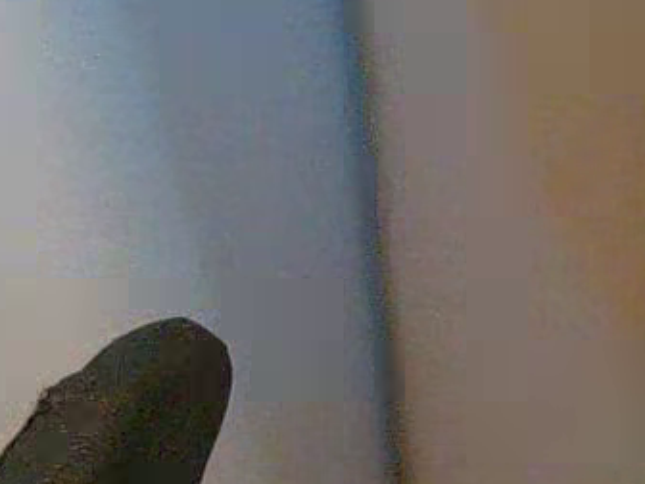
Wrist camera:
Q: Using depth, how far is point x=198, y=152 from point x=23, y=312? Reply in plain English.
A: That's roughly 7.1 cm.
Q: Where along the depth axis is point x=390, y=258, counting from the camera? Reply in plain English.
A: Looks like 32.7 cm.
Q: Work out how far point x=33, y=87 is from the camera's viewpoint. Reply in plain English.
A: Roughly 20.7 cm from the viewpoint.
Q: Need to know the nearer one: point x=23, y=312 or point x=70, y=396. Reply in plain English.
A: The nearer one is point x=70, y=396.
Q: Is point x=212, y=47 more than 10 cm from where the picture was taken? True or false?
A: True.
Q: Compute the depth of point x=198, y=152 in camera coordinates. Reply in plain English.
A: I'd say 25.1 cm.
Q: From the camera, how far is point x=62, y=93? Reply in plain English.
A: Looks like 21.4 cm.
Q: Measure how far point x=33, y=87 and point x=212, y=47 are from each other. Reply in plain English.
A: About 5.9 cm.
